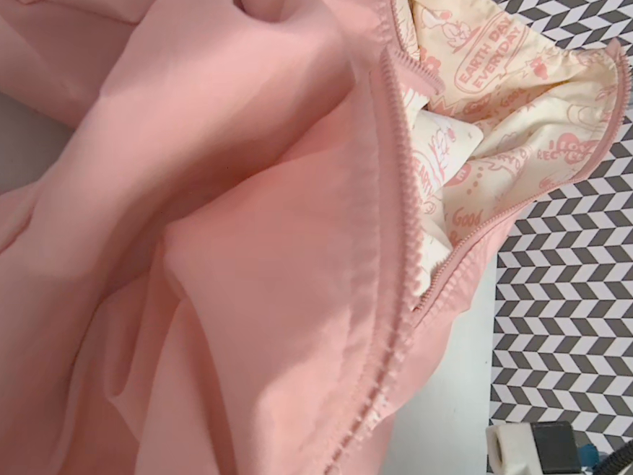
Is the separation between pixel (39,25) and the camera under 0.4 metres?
Yes
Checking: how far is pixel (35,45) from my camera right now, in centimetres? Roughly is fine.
16 centimetres
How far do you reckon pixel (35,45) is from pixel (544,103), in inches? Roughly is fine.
14 inches
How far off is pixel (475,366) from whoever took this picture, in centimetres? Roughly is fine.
68 centimetres
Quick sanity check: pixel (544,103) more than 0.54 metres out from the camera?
No
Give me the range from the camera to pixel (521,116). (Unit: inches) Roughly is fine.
16 inches
